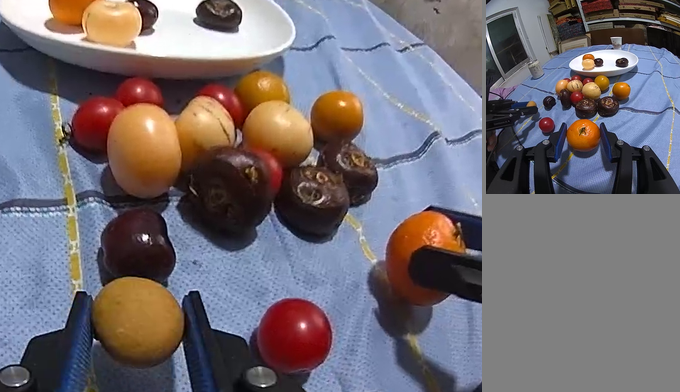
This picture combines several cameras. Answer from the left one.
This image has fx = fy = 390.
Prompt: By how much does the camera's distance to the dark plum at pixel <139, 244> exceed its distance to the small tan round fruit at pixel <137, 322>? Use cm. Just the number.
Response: 4.4

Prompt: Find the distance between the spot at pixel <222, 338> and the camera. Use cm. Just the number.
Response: 9.6

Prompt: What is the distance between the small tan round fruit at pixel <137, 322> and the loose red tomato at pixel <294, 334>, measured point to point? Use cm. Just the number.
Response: 6.2

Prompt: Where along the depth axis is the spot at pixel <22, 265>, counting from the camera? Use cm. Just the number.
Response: 14.4

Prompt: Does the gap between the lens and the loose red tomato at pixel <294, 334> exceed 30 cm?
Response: No

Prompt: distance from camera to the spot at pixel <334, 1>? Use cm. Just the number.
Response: 55.0

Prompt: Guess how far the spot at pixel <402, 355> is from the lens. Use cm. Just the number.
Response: 17.0

